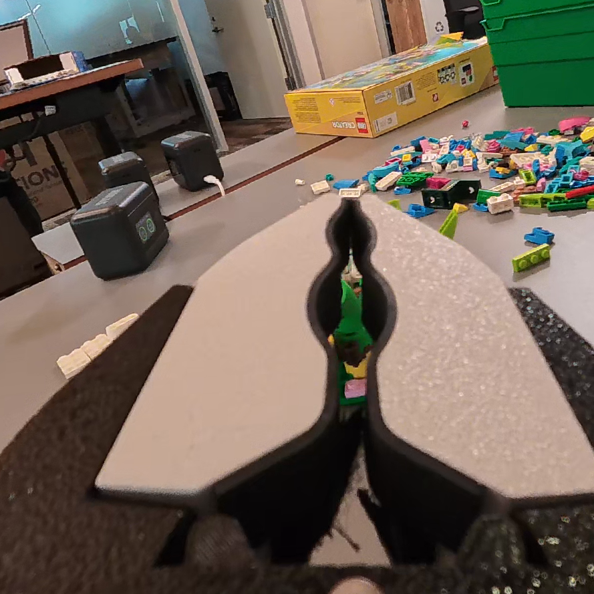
<question>In three-dimensional space, how far apart are the spot at pixel (152, 391) and the spot at pixel (59, 326) in m? Answer in JSON.</question>
<answer>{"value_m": 0.367}</answer>
<question>Tell me the distance from the camera to the spot at pixel (449, 435). Use m. Answer in JSON.</question>
<answer>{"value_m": 0.071}</answer>
<question>Which is more close to camera, the spot at pixel (223, 449) or the spot at pixel (59, 326)? Answer in JSON.</question>
<answer>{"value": "spot at pixel (223, 449)"}</answer>
<question>need distance the spot at pixel (293, 206) to the spot at pixel (91, 230)
Use m. Answer in JSON.</question>
<answer>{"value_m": 0.175}</answer>
<question>How far away does the spot at pixel (293, 206) sit from the point where this was shot in m? Answer in JSON.</question>
<answer>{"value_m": 0.508}</answer>
<question>Can you tell how far the spot at pixel (91, 230) is from the camera in m? Answer in JSON.</question>
<answer>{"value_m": 0.446}</answer>
